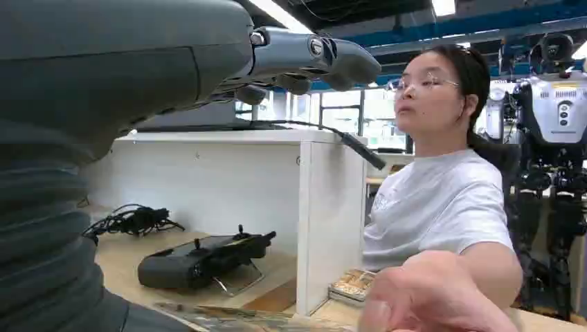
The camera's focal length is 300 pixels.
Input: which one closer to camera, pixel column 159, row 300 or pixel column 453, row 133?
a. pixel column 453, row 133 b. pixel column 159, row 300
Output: b.
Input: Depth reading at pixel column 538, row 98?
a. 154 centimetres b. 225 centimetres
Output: a.
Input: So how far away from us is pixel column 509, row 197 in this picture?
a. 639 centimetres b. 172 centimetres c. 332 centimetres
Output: b.
